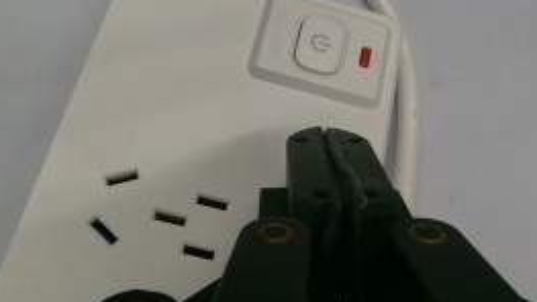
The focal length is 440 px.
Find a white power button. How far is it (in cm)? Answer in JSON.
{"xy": [321, 35], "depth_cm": 12.8}
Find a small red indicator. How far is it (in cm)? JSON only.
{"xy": [364, 49], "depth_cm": 13.0}
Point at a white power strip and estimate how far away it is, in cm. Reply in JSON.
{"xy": [231, 62], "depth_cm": 12.4}
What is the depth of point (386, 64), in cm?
13.1
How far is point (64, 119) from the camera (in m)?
0.11
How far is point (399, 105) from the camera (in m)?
0.15
